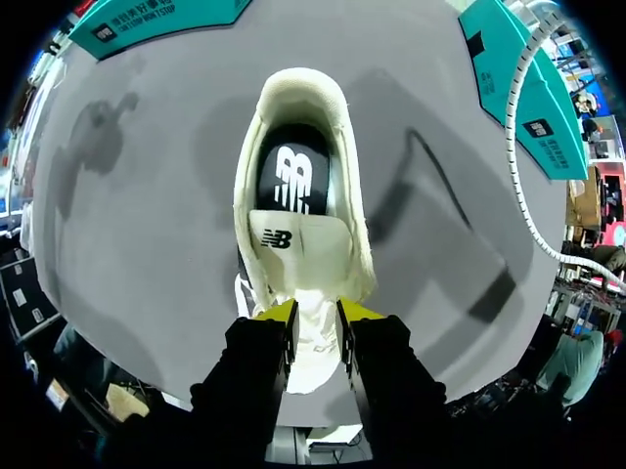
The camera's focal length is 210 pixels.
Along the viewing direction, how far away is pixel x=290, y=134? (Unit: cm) 15.3
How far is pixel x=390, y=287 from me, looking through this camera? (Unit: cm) 22.4
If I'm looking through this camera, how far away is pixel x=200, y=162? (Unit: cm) 18.8
